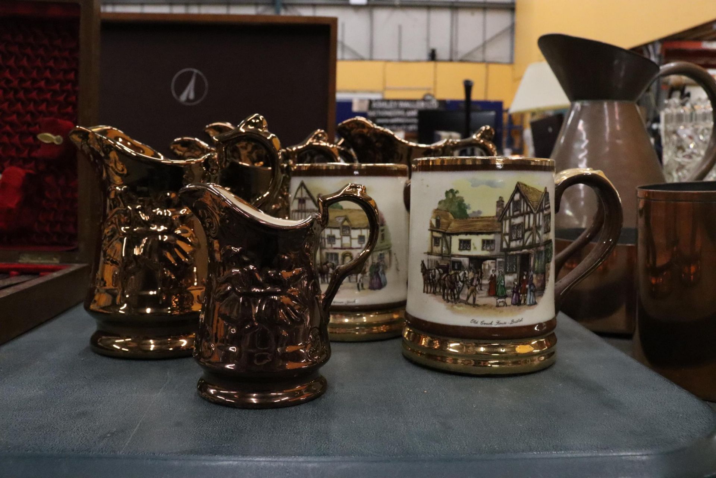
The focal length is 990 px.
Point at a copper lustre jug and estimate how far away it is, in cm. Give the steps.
Location: (147, 244)
Edges: (147, 356), (149, 148)
Size in the image = √((149 − 147)² + (356 − 148)²) = 208 px
True size ≈ 15.1 cm
Distance from the camera = focal length × true size / size in the image = 990 × 15.1 / 208 = 71.9 cm
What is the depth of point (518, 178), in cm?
68.2
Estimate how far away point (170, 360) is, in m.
0.723
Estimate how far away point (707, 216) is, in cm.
66.6
